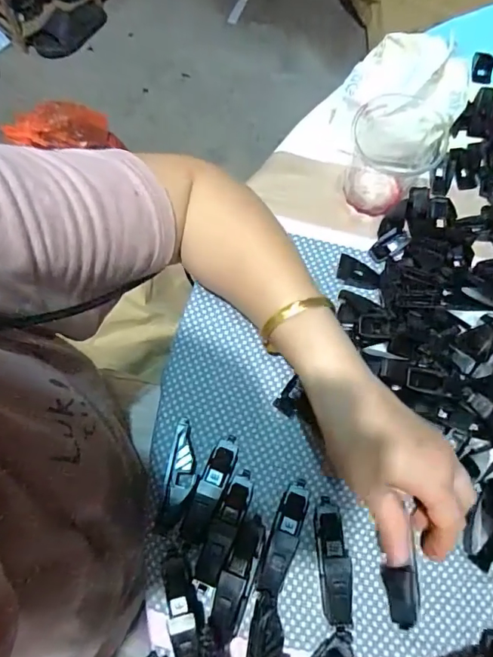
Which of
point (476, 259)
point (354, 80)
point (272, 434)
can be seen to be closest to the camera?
point (272, 434)

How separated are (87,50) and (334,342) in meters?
1.978

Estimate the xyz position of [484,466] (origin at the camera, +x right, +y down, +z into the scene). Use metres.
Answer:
(0.164, 0.096, 0.306)

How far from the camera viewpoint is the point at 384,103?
386 millimetres

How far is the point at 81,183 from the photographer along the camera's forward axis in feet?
0.903

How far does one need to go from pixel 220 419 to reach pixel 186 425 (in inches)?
1.04

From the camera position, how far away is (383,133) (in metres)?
0.398

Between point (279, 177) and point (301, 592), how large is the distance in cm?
34.3

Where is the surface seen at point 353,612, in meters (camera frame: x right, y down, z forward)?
(0.071, 0.189, 0.288)

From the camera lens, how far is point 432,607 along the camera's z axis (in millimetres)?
288

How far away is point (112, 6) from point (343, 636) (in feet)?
7.036

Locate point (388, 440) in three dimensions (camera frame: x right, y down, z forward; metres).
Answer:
(0.080, 0.064, 0.251)

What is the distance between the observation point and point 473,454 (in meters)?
0.311

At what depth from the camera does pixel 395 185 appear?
41.2cm

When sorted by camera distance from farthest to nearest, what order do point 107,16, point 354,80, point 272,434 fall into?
1. point 107,16
2. point 354,80
3. point 272,434

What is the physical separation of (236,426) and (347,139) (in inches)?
11.39

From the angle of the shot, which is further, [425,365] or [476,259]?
[476,259]

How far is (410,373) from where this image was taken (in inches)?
13.13

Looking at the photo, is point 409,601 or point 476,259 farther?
point 476,259

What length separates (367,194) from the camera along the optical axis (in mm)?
411

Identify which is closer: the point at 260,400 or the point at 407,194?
the point at 260,400

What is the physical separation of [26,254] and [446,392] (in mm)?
295

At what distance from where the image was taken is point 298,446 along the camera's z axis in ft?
1.084
